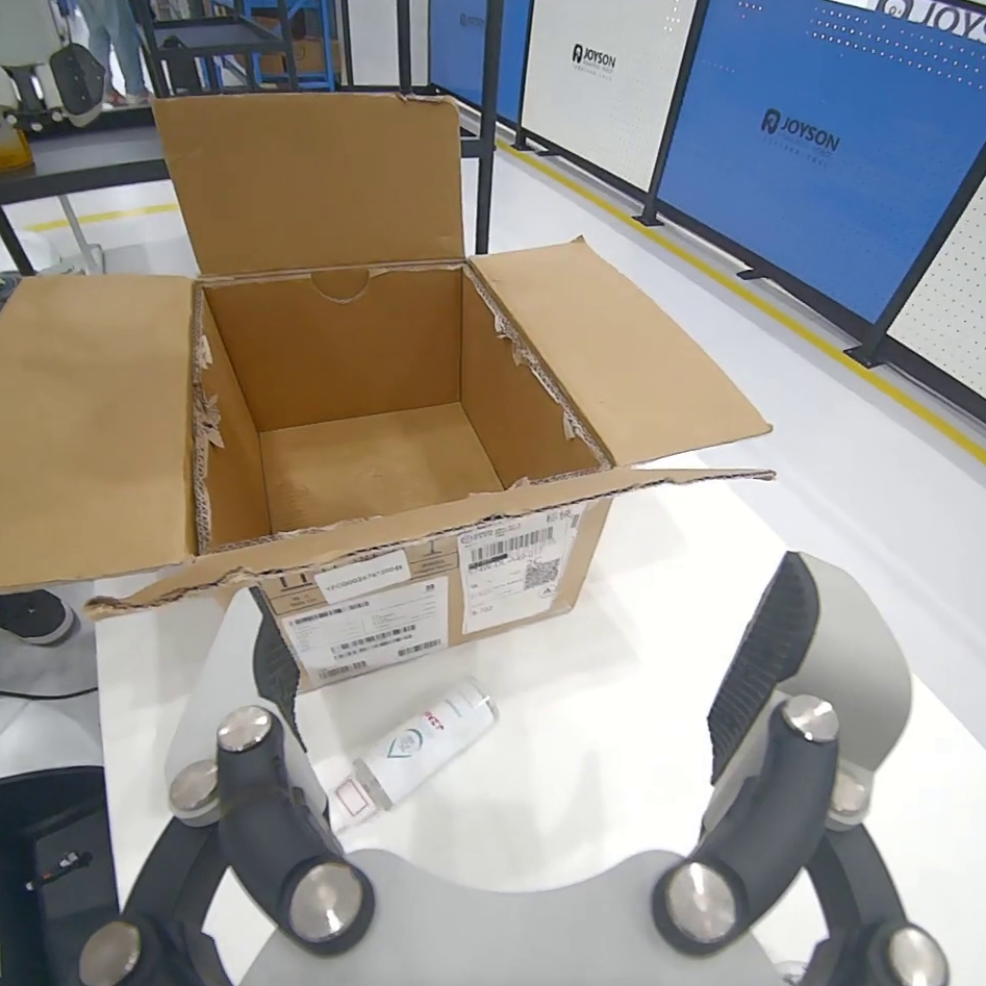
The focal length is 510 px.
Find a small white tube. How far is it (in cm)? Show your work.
Position in the image: (421, 744)
Endpoints: (390, 734), (426, 781)
Span in pixels = √((426 - 390)² + (781 - 734)²) = 59 px
Real span ≈ 3.9 cm
Depth = focal length · real span / span in pixels = 510 · 3.9 / 59 = 33.7 cm
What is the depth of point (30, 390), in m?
0.27
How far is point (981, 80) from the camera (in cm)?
148.8
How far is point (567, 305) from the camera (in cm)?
40.7
